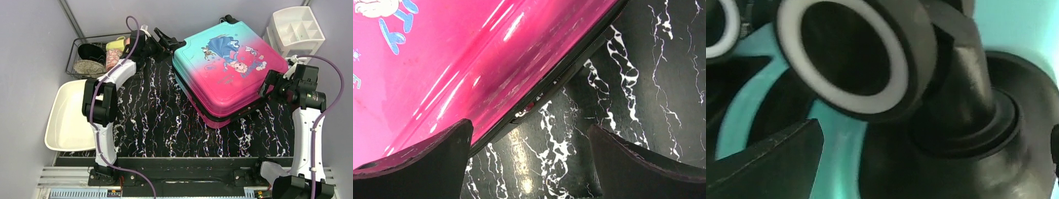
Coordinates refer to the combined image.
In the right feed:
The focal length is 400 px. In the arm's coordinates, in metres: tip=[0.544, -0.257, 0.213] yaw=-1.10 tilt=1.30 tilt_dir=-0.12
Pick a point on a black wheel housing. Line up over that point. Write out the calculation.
Black wheel housing: pixel (968, 164)
Spot straight below the gripper: (933, 126)
Offset right in the image: about -0.003 m
Offset up in the image: about -0.012 m
Image right, in the arm's axes = (cos(yaw), sin(yaw)) = (cos(-1.10), sin(-1.10)) = (0.454, -0.891)
Image up, in the arm's axes = (-sin(yaw), cos(yaw)) = (0.891, 0.454)
Move = offset right * image right + offset up * image up = -0.003 * (0.454, -0.891) + (-0.012) * (0.891, 0.454) = (-0.012, -0.003) m
Target = tip + move = (0.544, -0.257) + (-0.012, -0.003) = (0.532, -0.260) m
Length of the move = sqrt((-0.012)^2 + (-0.003)^2) = 0.012 m
Lined up already (within 0.02 m)? 0.012 < 0.02, so yes
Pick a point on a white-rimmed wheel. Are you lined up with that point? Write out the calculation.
White-rimmed wheel: pixel (860, 45)
Spot straight below the gripper: (933, 126)
Offset right in the image: about -0.040 m
Offset up in the image: about 0.026 m
Image right, in the arm's axes = (cos(yaw), sin(yaw)) = (cos(-1.10), sin(-1.10)) = (0.454, -0.891)
Image up, in the arm's axes = (-sin(yaw), cos(yaw)) = (0.891, 0.454)
Move = offset right * image right + offset up * image up = -0.040 * (0.454, -0.891) + 0.026 * (0.891, 0.454) = (0.005, 0.047) m
Target = tip + move = (0.544, -0.257) + (0.005, 0.047) = (0.549, -0.210) m
Length of the move = sqrt(0.005^2 + 0.047^2) = 0.047 m
Lined up (within 0.02 m)? 0.047 >= 0.02, so no
